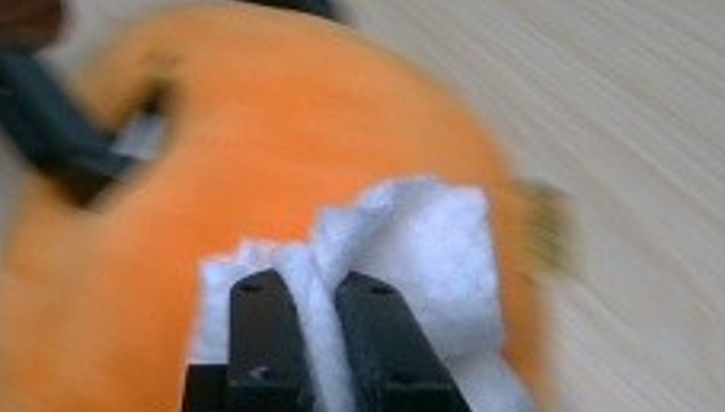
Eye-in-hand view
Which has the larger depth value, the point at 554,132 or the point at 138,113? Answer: the point at 554,132
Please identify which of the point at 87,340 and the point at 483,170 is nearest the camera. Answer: the point at 87,340
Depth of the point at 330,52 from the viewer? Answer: approx. 14.5 centimeters
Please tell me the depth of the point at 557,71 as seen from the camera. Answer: approx. 32.4 centimeters
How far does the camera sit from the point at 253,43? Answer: approx. 14.7 centimeters
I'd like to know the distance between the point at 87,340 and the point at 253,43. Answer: approx. 7.3 centimeters
